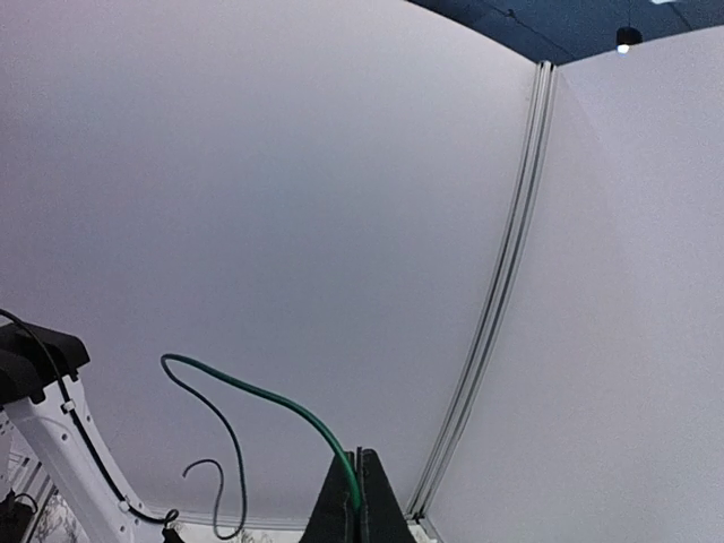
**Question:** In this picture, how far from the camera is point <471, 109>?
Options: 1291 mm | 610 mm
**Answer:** 610 mm

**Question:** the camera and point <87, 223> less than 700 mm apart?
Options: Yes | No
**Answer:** Yes

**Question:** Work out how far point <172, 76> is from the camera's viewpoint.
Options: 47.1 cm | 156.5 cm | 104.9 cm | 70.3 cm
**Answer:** 47.1 cm

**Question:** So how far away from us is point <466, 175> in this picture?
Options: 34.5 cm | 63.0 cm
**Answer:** 63.0 cm

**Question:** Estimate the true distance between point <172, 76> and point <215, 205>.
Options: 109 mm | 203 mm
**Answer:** 203 mm

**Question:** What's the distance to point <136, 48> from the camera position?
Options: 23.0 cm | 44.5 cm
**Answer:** 44.5 cm

